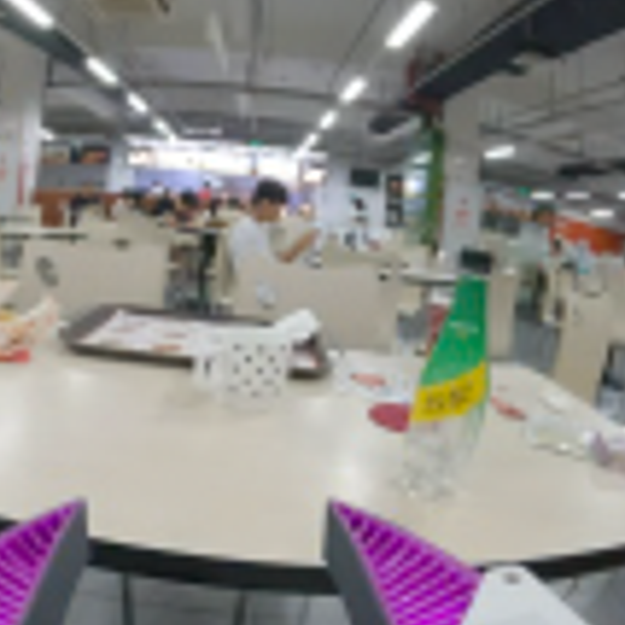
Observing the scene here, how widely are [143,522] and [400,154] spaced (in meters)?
8.38

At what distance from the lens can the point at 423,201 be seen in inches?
292.82

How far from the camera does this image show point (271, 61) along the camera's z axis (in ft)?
22.37

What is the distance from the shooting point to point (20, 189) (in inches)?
251.95

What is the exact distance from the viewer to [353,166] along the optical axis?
26.250ft

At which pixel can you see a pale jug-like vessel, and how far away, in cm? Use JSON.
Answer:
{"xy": [2, 318], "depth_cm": 62.7}

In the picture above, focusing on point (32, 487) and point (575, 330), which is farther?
point (575, 330)

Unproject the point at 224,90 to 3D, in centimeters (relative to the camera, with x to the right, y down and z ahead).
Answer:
(-129.8, -361.0, 765.4)

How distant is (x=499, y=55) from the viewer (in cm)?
465.2

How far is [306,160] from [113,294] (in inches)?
283.95

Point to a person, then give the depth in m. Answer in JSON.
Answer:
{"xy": [259, 242], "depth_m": 2.981}

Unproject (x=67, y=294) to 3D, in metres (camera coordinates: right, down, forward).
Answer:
(-0.544, -0.041, 1.049)

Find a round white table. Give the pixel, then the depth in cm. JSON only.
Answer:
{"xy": [143, 458], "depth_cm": 40.8}

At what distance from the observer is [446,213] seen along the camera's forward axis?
7.00m

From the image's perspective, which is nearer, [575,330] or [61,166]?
[575,330]

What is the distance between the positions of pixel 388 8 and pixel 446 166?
102.87 inches

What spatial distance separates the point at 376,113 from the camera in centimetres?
779.7

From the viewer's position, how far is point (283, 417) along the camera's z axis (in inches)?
21.81

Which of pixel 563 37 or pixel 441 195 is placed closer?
pixel 563 37

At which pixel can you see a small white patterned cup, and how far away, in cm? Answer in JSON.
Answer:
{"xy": [248, 365], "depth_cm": 54.5}

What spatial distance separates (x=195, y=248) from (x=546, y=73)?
4.94m
